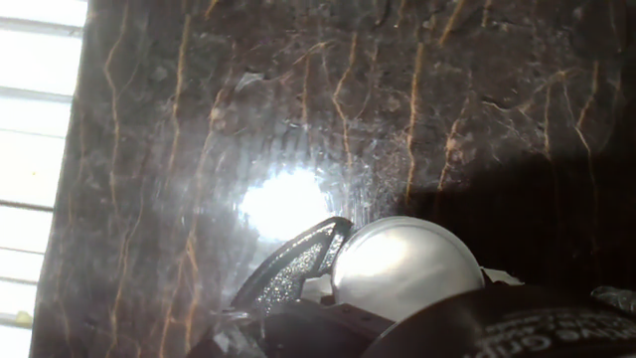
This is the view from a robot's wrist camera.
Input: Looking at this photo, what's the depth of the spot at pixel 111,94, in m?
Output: 0.281 m
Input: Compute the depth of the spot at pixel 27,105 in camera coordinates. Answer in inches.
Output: 11.2 in
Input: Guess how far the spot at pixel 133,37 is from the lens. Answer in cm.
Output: 28.1 cm
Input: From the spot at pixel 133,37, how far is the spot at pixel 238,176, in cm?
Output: 10.9 cm
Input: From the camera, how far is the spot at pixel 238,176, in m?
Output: 0.276 m
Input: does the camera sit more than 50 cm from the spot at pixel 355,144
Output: no
